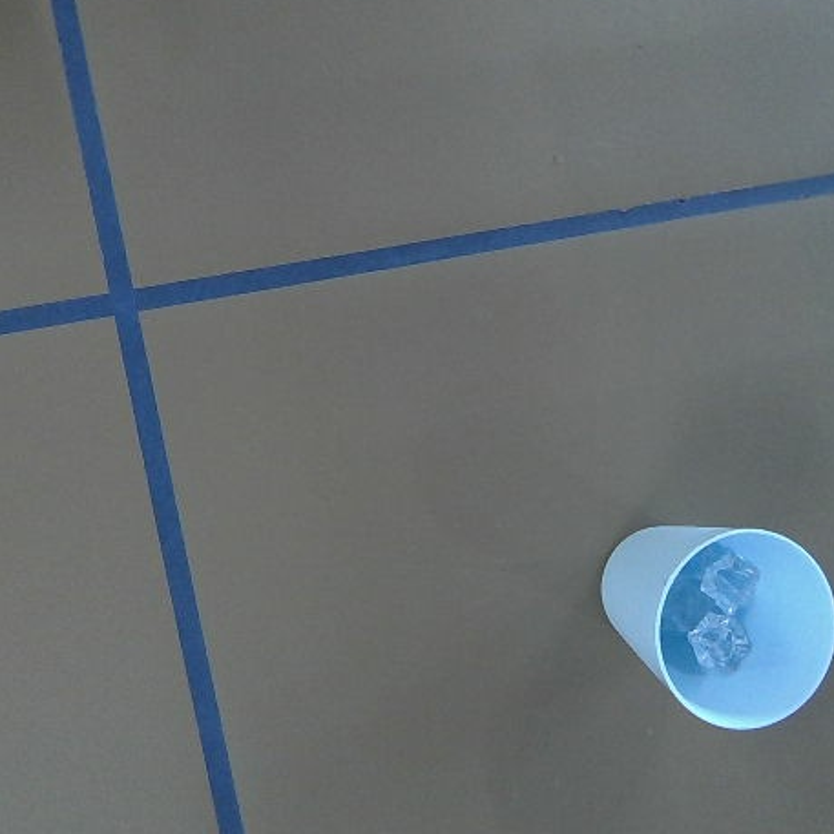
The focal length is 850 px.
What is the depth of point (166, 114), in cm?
37.0
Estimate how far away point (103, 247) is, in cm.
36.4
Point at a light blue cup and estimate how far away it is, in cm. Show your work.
Position in the image: (791, 619)
Endpoints: (654, 527), (808, 698)
Apparent size = sqrt((808 - 654)^2 + (698 - 527)^2) = 230 px
True size ≈ 9.1 cm
Distance from the camera = focal length * true size / apparent size = 850 * 9.1 / 230 = 33.6 cm
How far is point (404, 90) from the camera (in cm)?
38.9
